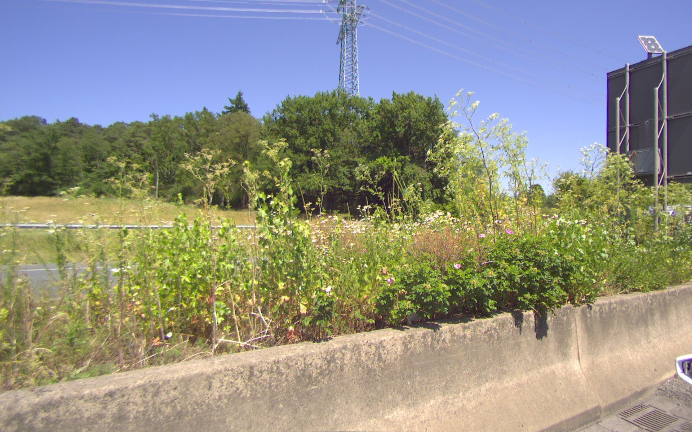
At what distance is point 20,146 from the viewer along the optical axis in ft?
262

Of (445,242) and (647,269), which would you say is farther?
(647,269)

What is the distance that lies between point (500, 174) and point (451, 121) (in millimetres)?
837

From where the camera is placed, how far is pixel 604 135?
661 cm

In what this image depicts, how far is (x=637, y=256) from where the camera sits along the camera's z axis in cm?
394

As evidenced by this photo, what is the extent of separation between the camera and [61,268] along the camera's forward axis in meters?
2.45

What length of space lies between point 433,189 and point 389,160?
819 cm

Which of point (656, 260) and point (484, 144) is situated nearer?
point (484, 144)

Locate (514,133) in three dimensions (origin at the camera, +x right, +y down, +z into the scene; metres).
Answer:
(1.44, -0.71, 3.08)

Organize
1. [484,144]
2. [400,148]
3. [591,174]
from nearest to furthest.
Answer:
1. [484,144]
2. [591,174]
3. [400,148]

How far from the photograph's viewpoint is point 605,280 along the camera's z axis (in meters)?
3.74

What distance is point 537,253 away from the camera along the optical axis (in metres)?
2.77

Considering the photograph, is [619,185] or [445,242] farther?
[619,185]

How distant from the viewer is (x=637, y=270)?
3.87m

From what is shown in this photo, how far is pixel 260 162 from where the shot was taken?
2356 inches

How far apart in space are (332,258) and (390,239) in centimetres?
68

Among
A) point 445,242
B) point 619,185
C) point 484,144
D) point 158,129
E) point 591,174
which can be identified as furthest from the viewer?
point 158,129

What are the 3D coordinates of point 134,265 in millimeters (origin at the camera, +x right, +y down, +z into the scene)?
(-1643, 344, 2720)

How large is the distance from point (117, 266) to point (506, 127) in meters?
3.39

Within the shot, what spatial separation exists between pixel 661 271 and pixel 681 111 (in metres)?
3.25

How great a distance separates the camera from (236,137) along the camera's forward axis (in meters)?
58.4

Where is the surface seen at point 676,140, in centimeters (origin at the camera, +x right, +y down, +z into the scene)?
(527, -121, 571)

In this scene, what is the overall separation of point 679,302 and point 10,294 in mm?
11347
